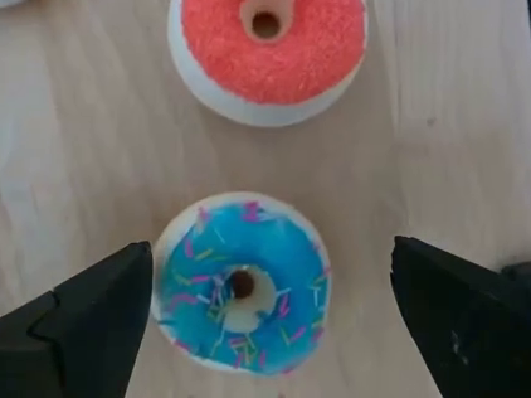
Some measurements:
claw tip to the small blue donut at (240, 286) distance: 12mm
